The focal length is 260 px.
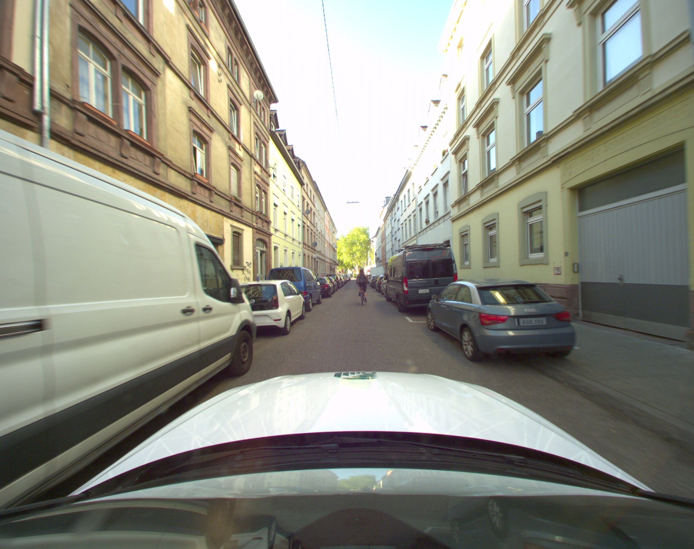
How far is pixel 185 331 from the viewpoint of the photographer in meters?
2.75

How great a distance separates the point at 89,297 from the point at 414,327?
689 centimetres

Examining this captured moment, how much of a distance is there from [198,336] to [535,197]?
9644 mm

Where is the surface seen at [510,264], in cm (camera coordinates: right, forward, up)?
(589, 962, 32)

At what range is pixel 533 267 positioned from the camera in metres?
8.40

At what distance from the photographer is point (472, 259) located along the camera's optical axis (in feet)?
42.1

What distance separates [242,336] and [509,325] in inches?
172

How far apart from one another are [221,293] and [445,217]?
1547 cm

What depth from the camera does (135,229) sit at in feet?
7.40

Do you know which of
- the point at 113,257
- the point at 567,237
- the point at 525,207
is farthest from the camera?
the point at 525,207

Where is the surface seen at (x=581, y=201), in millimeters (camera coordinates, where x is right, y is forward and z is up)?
(6091, 6902, 1861)

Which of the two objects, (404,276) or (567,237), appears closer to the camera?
(567,237)

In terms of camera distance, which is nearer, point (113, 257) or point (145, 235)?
point (113, 257)

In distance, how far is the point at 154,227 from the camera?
2490 millimetres

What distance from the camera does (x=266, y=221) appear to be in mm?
18003

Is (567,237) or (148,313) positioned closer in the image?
(148,313)

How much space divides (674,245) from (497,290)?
138 inches

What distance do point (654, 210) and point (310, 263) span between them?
104 feet

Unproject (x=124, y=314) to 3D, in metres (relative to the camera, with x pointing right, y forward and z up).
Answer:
(-1.78, 2.03, -0.32)

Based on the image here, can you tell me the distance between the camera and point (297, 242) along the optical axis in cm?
2719

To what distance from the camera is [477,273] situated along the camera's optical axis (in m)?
12.3

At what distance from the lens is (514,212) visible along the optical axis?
30.6 feet

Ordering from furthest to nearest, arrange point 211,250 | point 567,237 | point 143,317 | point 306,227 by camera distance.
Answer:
point 306,227, point 567,237, point 211,250, point 143,317
